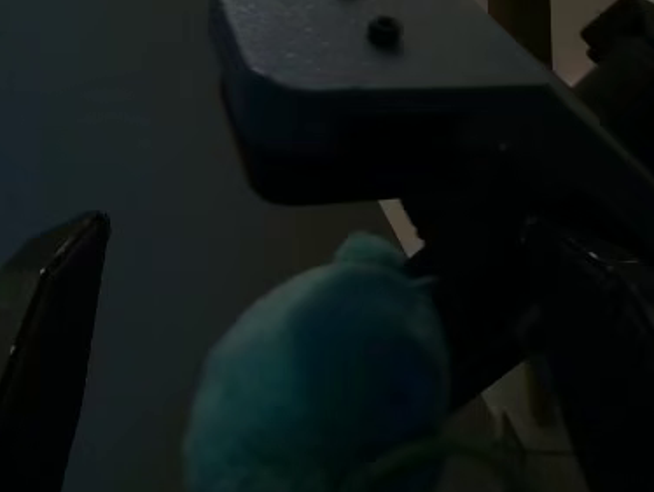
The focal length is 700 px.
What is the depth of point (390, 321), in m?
0.12
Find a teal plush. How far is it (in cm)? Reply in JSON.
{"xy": [327, 377], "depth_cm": 11.2}
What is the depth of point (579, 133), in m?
0.12
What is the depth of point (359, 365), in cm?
11.3
